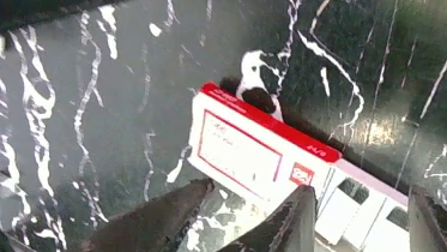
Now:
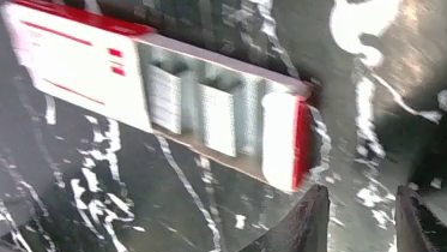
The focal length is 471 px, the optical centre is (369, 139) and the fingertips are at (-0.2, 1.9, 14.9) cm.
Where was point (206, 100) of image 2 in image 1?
[379, 228]
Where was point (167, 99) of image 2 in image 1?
[339, 217]
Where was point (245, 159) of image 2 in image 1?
out of view
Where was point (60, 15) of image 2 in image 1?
[251, 118]
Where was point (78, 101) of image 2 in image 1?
[223, 181]
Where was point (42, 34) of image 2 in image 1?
[226, 128]
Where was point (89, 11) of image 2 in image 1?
[275, 117]
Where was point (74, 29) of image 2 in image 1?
[264, 135]
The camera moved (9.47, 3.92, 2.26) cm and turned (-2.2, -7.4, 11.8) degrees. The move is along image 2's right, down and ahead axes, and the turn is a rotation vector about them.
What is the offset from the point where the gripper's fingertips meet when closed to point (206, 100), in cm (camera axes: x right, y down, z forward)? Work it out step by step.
In image 1: (379, 228)
Lens distortion: small
With the camera's turn undone = (379, 228) rotated by (2.2, 7.4, -11.8) degrees = (456, 200)
Disparity in x = 456 - 206 = 250 px
Pixels from centre = 456 - 369 = 87 px
Depth = (focal length * move right - pixels from centre * move ahead) / disparity = (471 * 9.47 - 87 * 2.26) / 250 = (4460.37 - 196.62) / 250 = 4263.75 / 250 = 17.1 cm
Right of the camera = (x - centre x) * depth / focal length = (206 - 369) * 17.1 / 471 = -5.9 cm
Down from the camera = (y - centre y) * depth / focal length = (100 - 139) * 17.1 / 471 = -1.4 cm
Offset = (right, down, depth) - fingertips = (-5.9, -1.4, 17.1) - (-0.2, 1.9, 14.9) = (-5.7, -3.3, 2.2) cm
Between the fingers? no
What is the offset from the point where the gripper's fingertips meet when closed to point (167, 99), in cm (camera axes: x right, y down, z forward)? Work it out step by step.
In image 1: (339, 217)
Lens distortion: small
With the camera's turn undone = (339, 217) rotated by (2.2, 7.4, -11.8) degrees = (414, 197)
Disparity in x = 414 - 167 = 247 px
Pixels from centre = 414 - 369 = 45 px
Depth = (focal length * move right - pixels from centre * move ahead) / disparity = (471 * 9.47 - 45 * 2.26) / 247 = (4460.37 - 101.7) / 247 = 4358.67 / 247 = 17.6 cm
Right of the camera = (x - centre x) * depth / focal length = (167 - 369) * 17.6 / 471 = -7.5 cm
Down from the camera = (y - centre y) * depth / focal length = (99 - 139) * 17.6 / 471 = -1.5 cm
Offset = (right, down, depth) - fingertips = (-7.5, -1.5, 17.6) - (-0.2, 1.9, 14.9) = (-7.3, -3.4, 2.7) cm
Between the fingers? no
